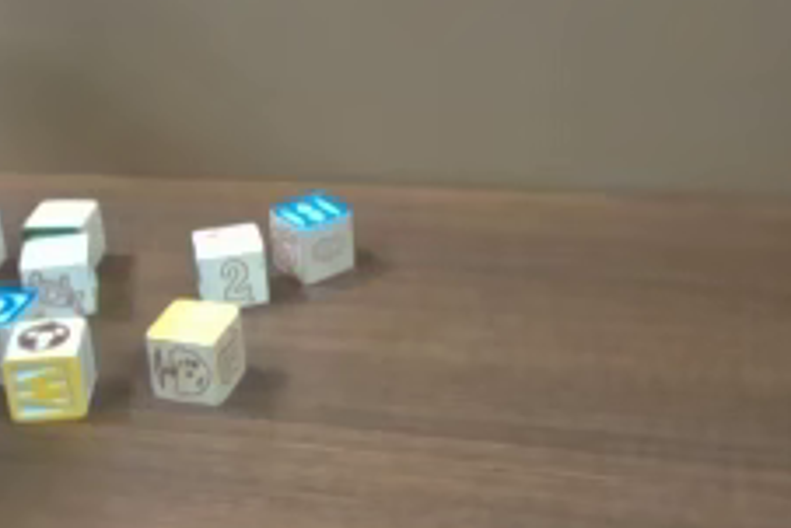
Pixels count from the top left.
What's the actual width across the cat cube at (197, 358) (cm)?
3.7 cm.
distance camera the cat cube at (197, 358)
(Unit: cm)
44.8 cm.
